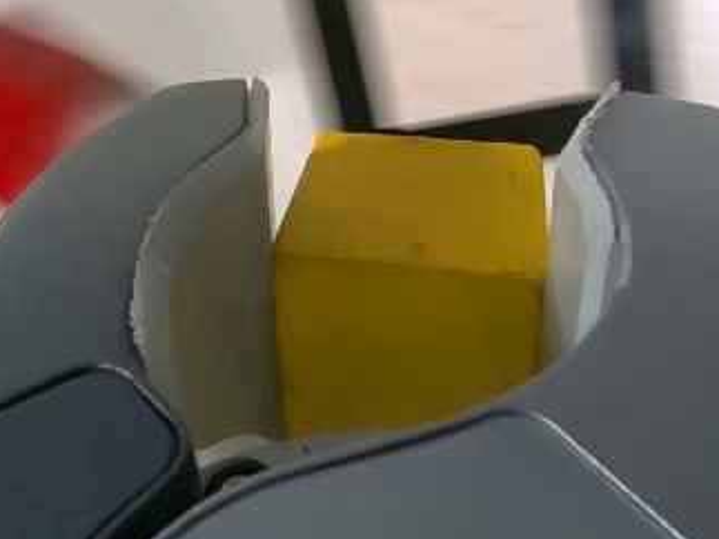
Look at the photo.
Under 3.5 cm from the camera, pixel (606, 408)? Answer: no
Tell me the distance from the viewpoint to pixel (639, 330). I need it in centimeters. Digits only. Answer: 7.2
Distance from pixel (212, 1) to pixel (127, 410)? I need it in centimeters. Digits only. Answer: 19.6
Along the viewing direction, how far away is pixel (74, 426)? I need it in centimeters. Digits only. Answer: 7.0
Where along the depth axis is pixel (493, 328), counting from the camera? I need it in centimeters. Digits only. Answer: 11.2
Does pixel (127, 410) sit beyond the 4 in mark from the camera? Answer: no
